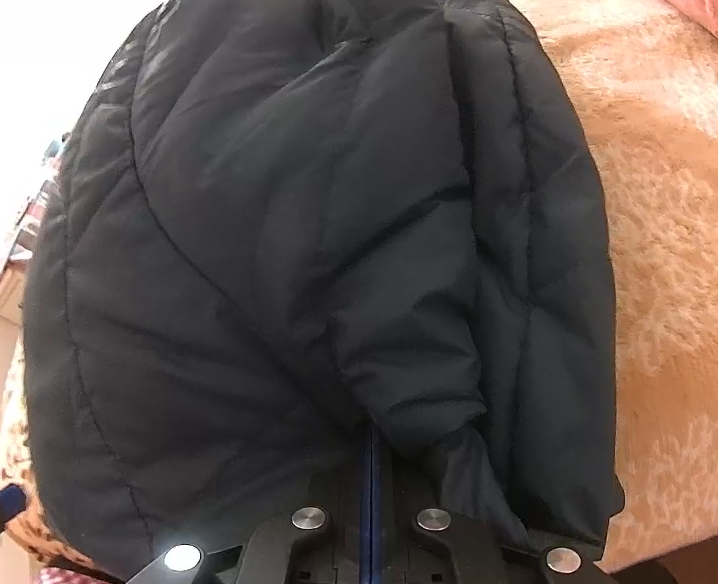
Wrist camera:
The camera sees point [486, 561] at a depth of 6.0 cm.
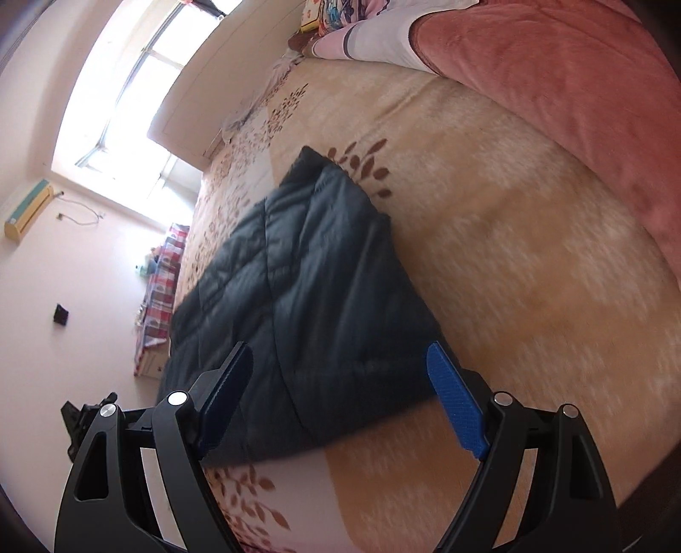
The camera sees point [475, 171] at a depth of 19.2 cm.
